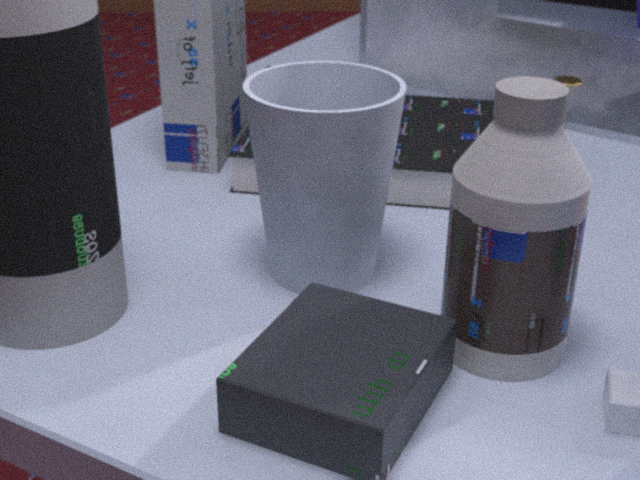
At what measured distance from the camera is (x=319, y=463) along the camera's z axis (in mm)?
359

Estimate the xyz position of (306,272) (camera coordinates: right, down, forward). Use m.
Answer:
(-0.007, 0.017, 0.468)

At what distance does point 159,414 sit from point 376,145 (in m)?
0.16

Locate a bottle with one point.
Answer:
(516,236)

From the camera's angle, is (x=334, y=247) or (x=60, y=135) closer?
(x=60, y=135)

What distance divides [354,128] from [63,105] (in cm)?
13.1

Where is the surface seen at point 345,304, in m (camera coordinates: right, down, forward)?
(0.012, 0.029, 0.415)

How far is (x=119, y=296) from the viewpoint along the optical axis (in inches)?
17.76

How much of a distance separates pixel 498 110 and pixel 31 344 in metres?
0.24

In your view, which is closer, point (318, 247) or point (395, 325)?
point (395, 325)

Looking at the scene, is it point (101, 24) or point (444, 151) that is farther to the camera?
point (101, 24)

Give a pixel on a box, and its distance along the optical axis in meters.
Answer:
[338,381], 0.363 meters

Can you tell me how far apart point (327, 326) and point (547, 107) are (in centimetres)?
13.1

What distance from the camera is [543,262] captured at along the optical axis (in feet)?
1.26

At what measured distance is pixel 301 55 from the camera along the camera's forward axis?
86.7 centimetres

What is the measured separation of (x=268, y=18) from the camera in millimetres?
3674

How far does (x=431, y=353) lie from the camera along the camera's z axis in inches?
15.01

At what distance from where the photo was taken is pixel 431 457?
367 millimetres

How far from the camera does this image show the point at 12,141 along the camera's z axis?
382mm
